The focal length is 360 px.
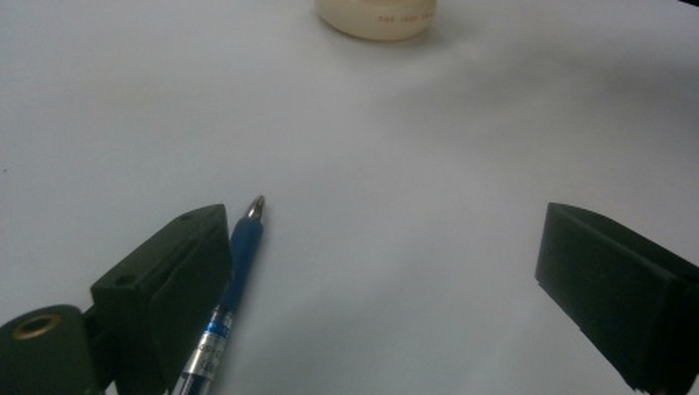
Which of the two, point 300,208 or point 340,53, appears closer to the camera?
point 300,208

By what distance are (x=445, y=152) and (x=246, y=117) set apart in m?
0.118

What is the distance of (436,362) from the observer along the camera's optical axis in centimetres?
12.9

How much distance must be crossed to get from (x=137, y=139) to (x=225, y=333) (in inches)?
4.85

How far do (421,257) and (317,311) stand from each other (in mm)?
52

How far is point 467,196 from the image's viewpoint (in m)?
0.185

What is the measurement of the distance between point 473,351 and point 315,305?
0.062 meters

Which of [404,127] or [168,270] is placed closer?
[168,270]

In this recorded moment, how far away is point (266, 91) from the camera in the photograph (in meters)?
0.228

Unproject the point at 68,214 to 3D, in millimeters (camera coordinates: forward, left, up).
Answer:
(152, 121, -7)

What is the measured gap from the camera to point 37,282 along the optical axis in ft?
0.433

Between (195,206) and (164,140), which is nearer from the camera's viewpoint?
(195,206)

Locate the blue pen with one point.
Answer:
(234, 280)

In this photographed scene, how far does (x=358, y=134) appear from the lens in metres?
0.209

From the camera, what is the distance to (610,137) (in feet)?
0.773

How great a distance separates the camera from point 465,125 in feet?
0.742

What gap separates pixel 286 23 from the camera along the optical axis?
29.1cm

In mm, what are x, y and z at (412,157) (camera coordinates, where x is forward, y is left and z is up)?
(201, -35, 23)
